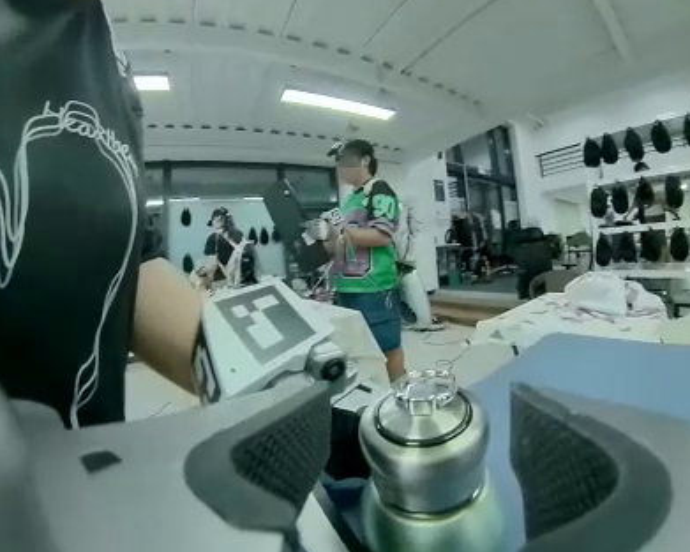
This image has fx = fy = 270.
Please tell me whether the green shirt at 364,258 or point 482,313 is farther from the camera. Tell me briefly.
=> point 482,313
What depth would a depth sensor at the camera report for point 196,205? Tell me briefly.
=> 3.67 m or so.
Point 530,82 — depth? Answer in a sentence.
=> It's 2.09 m away.
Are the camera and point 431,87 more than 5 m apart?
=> No.
